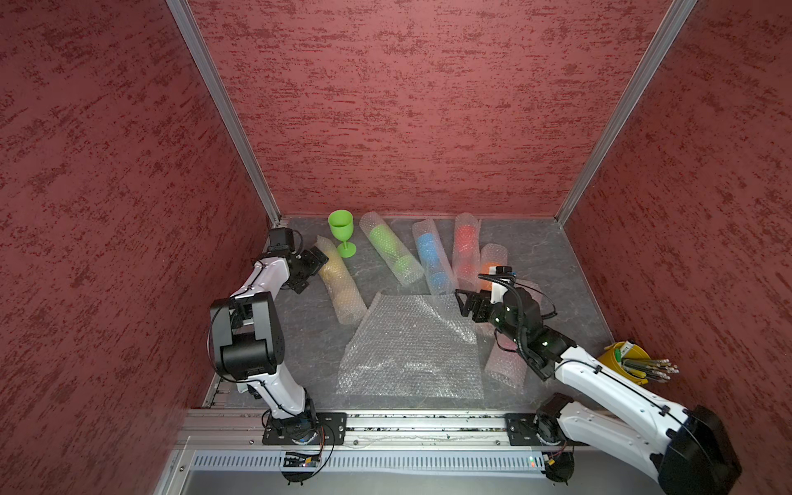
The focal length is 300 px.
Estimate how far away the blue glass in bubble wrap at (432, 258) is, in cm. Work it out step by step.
Opposite edges: (418, 263), (447, 252)
True span: about 10.4 cm
Apparent span = sqrt((447 - 418)^2 + (263 - 252)^2) = 31 px
Distance from the camera = focal length * true span / apparent span = 300 * 10.4 / 31 = 100.6 cm
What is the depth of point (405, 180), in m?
1.114
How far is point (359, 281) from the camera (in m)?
1.042
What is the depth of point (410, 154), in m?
1.021
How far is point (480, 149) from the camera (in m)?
1.014
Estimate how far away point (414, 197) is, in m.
1.174
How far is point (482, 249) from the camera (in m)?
1.061
